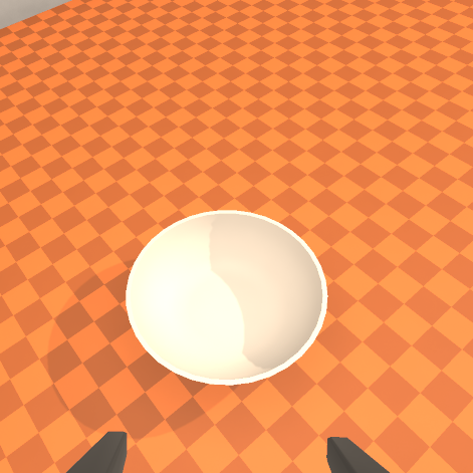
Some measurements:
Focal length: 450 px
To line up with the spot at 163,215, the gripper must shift left.
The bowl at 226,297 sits 12.9 in from the camera.
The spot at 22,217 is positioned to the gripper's left.
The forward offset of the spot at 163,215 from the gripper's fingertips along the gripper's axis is 9.1 in.
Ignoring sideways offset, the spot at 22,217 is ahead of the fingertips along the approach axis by 9.4 in.
